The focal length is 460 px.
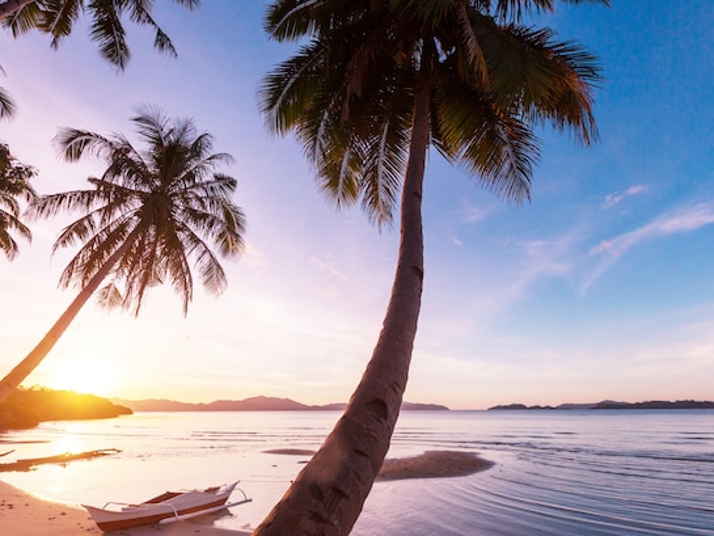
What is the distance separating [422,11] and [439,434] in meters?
61.6

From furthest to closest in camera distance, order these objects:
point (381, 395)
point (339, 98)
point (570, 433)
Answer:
1. point (570, 433)
2. point (339, 98)
3. point (381, 395)

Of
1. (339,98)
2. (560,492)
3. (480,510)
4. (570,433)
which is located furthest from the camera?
(570,433)

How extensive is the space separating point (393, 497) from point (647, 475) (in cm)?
1465

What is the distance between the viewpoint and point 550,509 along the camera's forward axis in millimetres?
15853

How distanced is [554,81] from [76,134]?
14.6 meters

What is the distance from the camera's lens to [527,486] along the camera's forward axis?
20455mm

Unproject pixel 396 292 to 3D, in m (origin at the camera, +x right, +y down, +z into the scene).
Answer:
(0.45, 0.28, 5.23)

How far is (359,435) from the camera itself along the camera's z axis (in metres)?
3.87

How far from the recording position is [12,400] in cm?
7510

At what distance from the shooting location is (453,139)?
29.5 ft

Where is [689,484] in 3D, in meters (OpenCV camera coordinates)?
(14.91, 9.68, 20.71)

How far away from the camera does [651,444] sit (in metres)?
40.3

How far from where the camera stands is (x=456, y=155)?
992cm

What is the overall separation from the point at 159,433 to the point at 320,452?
67660 mm

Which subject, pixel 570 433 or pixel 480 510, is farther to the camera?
pixel 570 433

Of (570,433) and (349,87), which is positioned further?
(570,433)

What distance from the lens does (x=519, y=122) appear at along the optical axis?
8926mm

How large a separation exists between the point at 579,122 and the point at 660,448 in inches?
1526

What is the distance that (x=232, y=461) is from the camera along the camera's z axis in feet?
99.1

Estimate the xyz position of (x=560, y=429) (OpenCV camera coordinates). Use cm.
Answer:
(3147, 2497, 7133)

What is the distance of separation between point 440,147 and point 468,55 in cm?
294

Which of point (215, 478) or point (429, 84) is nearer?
point (429, 84)
